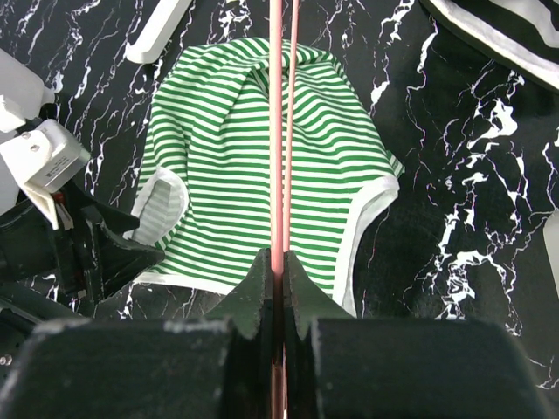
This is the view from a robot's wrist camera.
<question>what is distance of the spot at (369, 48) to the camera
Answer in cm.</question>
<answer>38.5 centimeters from the camera.</answer>
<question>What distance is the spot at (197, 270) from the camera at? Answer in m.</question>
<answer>0.391 meters or so.</answer>
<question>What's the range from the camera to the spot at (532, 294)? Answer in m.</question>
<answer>Roughly 0.296 meters from the viewpoint.</answer>
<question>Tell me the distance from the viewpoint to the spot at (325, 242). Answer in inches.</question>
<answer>Its depth is about 13.1 inches.</answer>
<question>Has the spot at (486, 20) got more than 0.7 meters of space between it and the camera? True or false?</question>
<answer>false</answer>
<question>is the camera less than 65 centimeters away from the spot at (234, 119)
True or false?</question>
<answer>true</answer>
